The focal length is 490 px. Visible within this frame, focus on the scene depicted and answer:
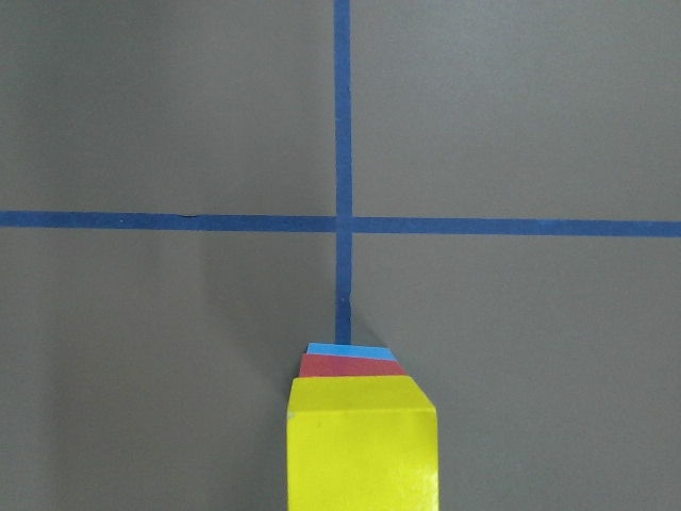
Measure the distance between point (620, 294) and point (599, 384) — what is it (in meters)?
0.06

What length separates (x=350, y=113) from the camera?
30.7 centimetres

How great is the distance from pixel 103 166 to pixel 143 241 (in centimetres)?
5.2

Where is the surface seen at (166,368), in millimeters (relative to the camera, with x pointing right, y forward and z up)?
(-108, 306, -69)

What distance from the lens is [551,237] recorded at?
310 millimetres

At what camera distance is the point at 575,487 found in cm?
31.1

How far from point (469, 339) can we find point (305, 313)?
104 millimetres

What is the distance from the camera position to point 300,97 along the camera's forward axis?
0.31m

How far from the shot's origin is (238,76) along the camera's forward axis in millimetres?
306

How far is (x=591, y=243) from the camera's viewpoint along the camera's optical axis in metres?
0.31

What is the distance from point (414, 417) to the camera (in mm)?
175

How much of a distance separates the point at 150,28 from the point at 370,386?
25.6 cm

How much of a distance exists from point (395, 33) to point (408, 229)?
0.401ft

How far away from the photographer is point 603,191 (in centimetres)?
31.1

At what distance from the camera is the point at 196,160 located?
0.31 metres

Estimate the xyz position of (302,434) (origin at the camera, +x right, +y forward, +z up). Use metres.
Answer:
(-0.013, 0.171, -0.061)

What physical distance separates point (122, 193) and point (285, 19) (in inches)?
5.80

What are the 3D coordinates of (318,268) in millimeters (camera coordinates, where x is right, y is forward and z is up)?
(-14, 307, -7)
